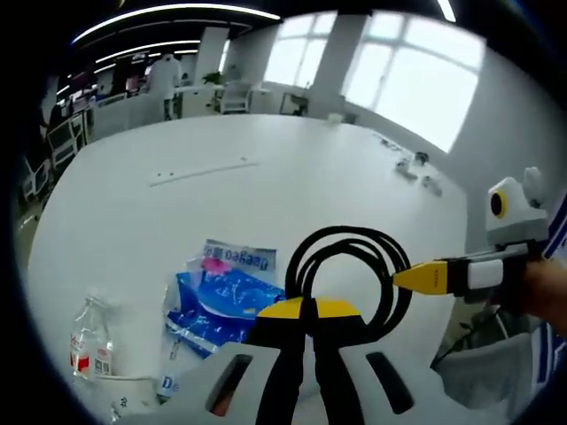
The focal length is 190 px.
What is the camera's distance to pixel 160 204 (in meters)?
0.278

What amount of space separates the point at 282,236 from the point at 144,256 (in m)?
0.225

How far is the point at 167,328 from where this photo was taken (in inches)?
5.25

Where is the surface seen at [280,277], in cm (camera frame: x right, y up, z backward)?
(-2.9, -8.1, -24.4)

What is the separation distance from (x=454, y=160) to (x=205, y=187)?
7.368ft

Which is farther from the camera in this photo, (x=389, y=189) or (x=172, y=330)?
(x=389, y=189)

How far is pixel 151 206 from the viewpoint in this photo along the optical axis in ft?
0.877

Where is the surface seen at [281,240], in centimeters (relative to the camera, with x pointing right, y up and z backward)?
(-3.2, -3.6, -29.7)

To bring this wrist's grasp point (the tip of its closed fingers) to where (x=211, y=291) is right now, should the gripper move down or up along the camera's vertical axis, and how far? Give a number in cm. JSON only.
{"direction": "down", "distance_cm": 3.2}

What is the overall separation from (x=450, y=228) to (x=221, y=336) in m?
0.705

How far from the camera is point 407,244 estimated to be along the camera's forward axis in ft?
1.218

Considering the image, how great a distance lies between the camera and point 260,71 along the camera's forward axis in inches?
130.55

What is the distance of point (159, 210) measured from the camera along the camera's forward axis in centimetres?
26.8

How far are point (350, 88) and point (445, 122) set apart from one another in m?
1.432

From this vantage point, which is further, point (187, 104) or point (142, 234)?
point (187, 104)

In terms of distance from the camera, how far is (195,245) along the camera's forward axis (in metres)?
0.243

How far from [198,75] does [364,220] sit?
5.457 metres

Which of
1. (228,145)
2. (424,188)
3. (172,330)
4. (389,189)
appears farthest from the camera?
(424,188)

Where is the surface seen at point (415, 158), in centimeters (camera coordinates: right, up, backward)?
(88.0, 45.5, -121.6)

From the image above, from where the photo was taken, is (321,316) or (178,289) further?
(178,289)

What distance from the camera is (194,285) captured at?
17.0cm

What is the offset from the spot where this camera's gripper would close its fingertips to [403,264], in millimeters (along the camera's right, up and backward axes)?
(95, 8, -24)

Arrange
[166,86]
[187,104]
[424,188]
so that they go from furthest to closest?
1. [187,104]
2. [166,86]
3. [424,188]

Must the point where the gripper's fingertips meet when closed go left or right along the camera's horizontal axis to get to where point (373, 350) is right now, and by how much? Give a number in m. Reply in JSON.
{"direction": "right", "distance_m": 0.029}

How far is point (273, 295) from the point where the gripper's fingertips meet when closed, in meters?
0.094

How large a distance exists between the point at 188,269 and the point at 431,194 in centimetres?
91.4

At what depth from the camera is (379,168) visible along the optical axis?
713 mm
